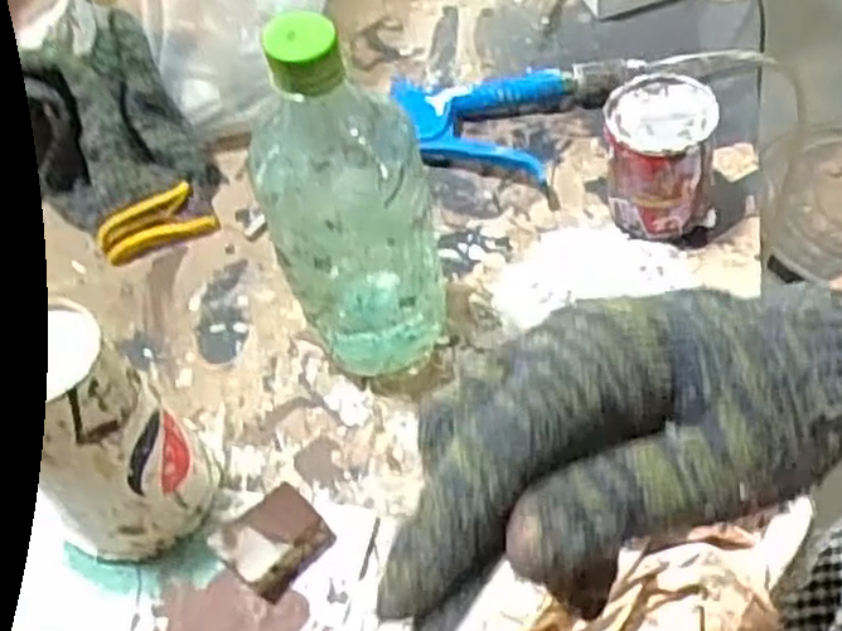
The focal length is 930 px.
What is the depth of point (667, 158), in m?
0.544
